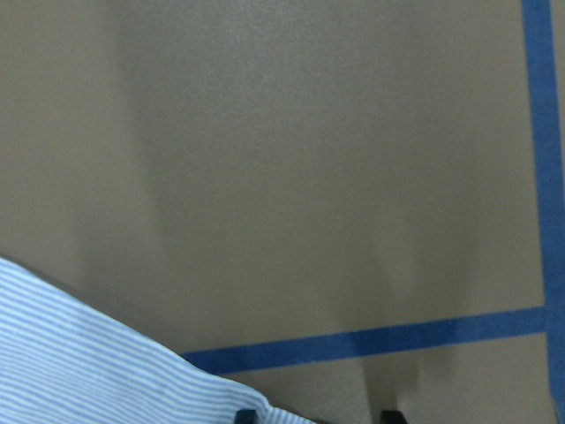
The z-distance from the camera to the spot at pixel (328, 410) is 15.3 cm.
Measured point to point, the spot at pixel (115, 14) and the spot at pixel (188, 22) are 2.5 cm apart.
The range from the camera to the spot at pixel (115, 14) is 14.1 cm.
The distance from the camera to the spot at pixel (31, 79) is 14.3 cm.
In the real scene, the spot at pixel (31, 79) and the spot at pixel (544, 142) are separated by 18.2 cm, point to point.
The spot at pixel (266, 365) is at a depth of 15.1 cm.
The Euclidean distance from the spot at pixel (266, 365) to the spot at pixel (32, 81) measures 13.1 cm.
